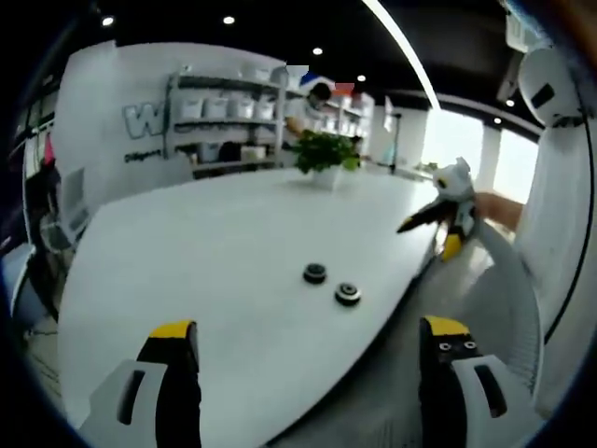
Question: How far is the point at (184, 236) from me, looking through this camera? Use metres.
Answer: 0.456

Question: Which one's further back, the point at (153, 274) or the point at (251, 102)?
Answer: point at (251, 102)

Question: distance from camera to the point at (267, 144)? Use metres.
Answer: 2.959

